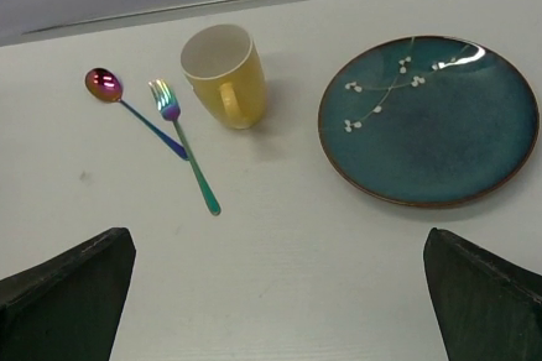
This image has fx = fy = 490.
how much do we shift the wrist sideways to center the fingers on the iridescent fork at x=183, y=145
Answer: Left: 11.0 cm
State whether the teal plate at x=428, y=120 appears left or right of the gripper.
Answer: Right
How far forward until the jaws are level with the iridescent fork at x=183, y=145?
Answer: 31.5 cm
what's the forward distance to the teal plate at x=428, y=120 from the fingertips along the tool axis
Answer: 29.1 cm
